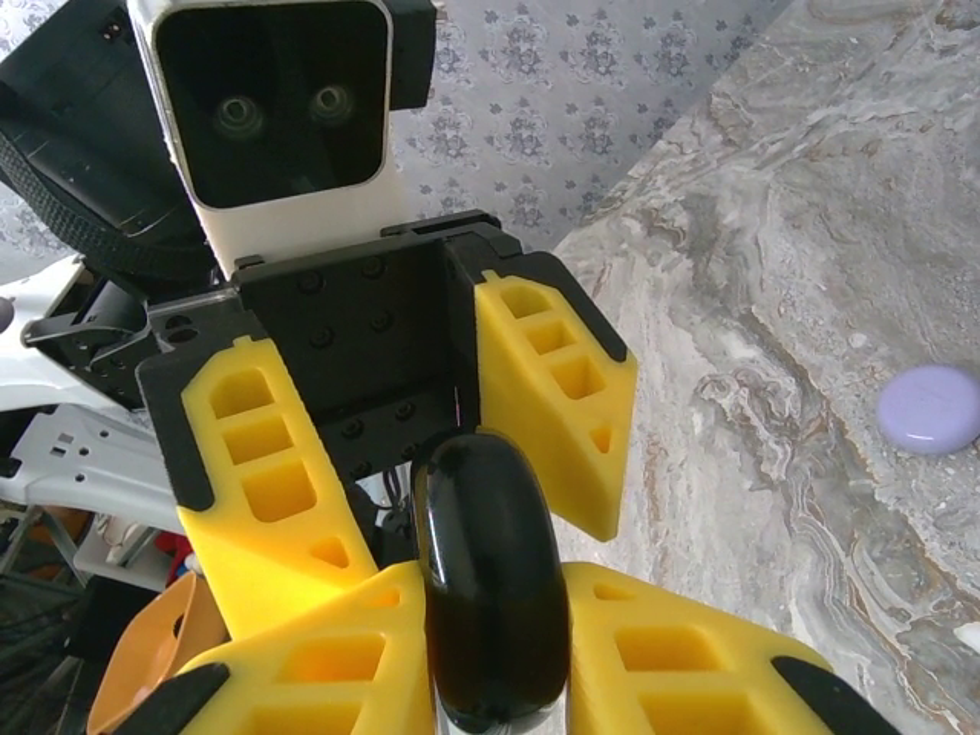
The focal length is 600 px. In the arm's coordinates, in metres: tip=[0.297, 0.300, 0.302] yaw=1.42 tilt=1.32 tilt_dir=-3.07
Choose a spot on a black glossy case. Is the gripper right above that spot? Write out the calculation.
Black glossy case: pixel (478, 536)
Going straight down, the gripper lands at: (498, 594)
Gap right in the image ≈ 0.010 m, ignoring height (the point only appears left of the landing spot because of the viewpoint)
Gap up in the image ≈ 0.001 m
Image right, in the arm's axes = (cos(yaw), sin(yaw)) = (cos(1.42), sin(1.42)) = (0.150, 0.989)
Image up, in the arm's axes = (-sin(yaw), cos(yaw)) = (-0.989, 0.150)
Move = gap right * image right + gap up * image up = 0.010 * (0.150, 0.989) + 0.001 * (-0.989, 0.150) = (0.001, 0.010) m
Goal = tip + move = (0.297, 0.300) + (0.001, 0.010) = (0.298, 0.310) m
Distance to move = sqrt(0.001^2 + 0.010^2) = 0.010 m
Lined up (within 0.02 m)? 0.010 < 0.02, so yes
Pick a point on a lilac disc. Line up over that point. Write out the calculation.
Lilac disc: pixel (927, 411)
Going straight down, the gripper lands at: (498, 594)
Gap right in the image ≈ 0.073 m
Gap up in the image ≈ 0.162 m
Image right, in the arm's axes = (cos(yaw), sin(yaw)) = (cos(1.42), sin(1.42)) = (0.150, 0.989)
Image up, in the arm's axes = (-sin(yaw), cos(yaw)) = (-0.989, 0.150)
Move = gap right * image right + gap up * image up = 0.073 * (0.150, 0.989) + 0.162 * (-0.989, 0.150) = (-0.149, 0.096) m
Goal = tip + move = (0.297, 0.300) + (-0.149, 0.096) = (0.148, 0.396) m
Distance to move = sqrt((-0.149)^2 + 0.096^2) = 0.177 m
Lined up before the move (within 0.02 m)? 0.177 >= 0.02, so no
